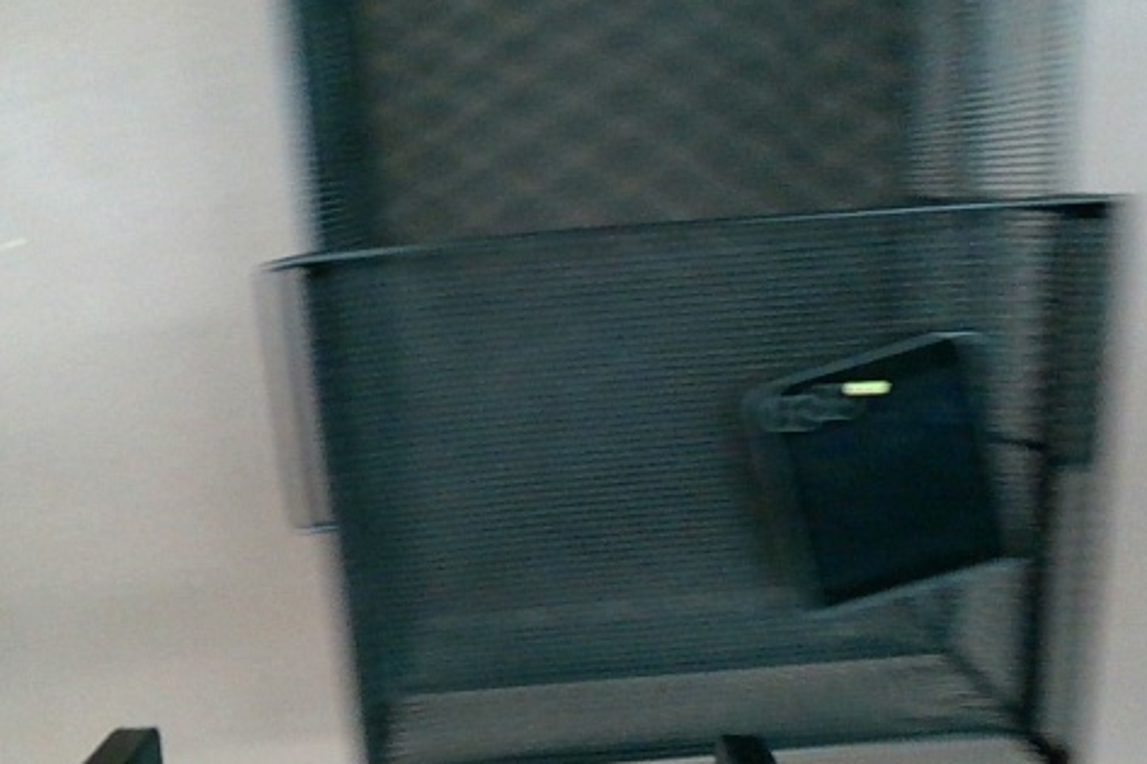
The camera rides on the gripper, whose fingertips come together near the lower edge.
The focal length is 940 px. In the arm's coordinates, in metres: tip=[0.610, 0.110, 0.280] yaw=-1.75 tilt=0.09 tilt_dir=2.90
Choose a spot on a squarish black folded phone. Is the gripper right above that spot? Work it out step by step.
Squarish black folded phone: pixel (881, 469)
Going straight down, the gripper lands at: (484, 423)
Gap right in the picture ≈ 0.132 m
Gap up in the picture ≈ 0.013 m, ignoring height (the point only appears below the landing spot because of the viewpoint)
Picture right, in the arm's axes = (cos(yaw), sin(yaw)) = (cos(-1.75), sin(-1.75)) = (-0.178, -0.984)
Picture up, in the arm's axes = (-sin(yaw), cos(yaw)) = (0.984, -0.178)
Move = gap right × picture right + gap up × picture up = 0.132 × (-0.178, -0.984) + 0.013 × (0.984, -0.178) = (-0.011, -0.132) m
Target = tip + move = (0.610, 0.110) + (-0.011, -0.132) = (0.599, -0.022) m
Distance to move = √((-0.011)² + (-0.132)²) = 0.132 m
Lined up (within 0.02 m)? 0.132 ≥ 0.02, so no
